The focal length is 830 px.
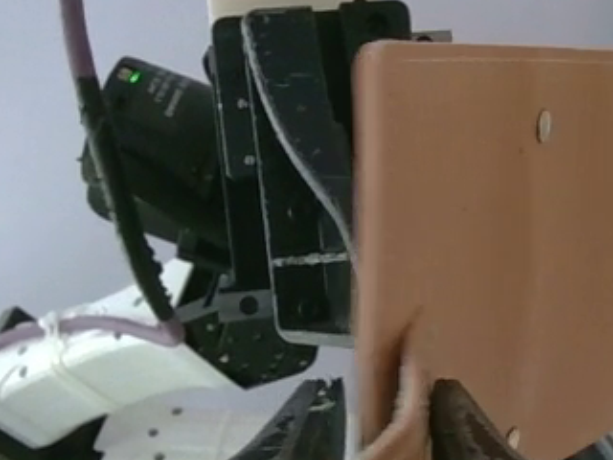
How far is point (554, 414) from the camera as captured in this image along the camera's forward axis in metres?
0.18

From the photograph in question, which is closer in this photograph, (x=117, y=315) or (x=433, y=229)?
(x=433, y=229)

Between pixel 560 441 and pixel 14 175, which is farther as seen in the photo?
pixel 14 175

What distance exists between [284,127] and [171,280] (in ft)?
0.69

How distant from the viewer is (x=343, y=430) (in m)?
0.13

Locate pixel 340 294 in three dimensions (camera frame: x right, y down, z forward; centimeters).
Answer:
(1.0, 1.9, 24.1)

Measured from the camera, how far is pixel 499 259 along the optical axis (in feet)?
0.52

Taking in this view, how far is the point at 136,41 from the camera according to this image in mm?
794

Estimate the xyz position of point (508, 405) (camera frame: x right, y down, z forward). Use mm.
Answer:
(42, 36, 167)

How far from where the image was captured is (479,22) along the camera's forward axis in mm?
769

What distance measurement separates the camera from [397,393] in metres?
0.14

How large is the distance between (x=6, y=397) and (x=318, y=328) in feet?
1.04

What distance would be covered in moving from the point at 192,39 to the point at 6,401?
0.41 meters

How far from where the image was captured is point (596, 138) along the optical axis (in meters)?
0.18

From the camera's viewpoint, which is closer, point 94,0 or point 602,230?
point 602,230

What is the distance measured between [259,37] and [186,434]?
1.151ft

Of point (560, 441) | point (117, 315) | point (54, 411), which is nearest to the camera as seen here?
point (560, 441)

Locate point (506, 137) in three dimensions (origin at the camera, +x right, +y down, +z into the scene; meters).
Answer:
(0.039, -0.018, 0.157)

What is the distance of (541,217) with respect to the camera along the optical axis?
0.17 meters

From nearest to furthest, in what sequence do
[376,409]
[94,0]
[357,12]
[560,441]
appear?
[376,409] < [560,441] < [357,12] < [94,0]

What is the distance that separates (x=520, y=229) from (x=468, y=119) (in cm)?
2.8

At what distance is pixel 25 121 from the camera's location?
2.673 ft

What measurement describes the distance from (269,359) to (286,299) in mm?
157
